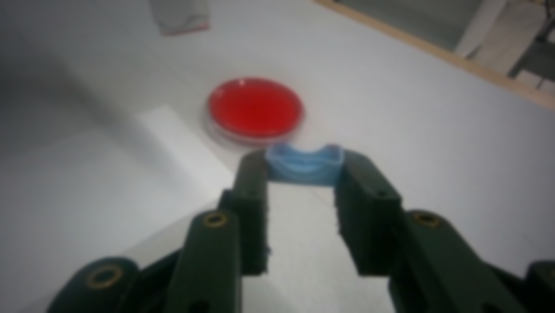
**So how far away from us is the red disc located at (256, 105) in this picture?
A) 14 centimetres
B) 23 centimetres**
B)

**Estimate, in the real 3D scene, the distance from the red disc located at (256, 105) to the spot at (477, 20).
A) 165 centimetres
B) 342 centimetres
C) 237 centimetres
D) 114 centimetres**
A)

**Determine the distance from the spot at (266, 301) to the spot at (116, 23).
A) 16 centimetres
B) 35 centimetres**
B)

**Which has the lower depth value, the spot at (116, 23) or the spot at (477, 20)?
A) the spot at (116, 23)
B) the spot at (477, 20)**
A)

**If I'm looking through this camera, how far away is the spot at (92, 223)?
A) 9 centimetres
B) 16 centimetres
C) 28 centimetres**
B)

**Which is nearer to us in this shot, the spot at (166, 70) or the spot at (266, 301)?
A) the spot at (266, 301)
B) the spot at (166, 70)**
A)

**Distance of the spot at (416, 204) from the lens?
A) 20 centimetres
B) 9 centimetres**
A)

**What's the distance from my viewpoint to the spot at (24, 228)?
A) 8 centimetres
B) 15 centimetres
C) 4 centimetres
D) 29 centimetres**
B)

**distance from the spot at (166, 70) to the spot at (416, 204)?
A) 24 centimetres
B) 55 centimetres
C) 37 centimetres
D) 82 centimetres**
A)

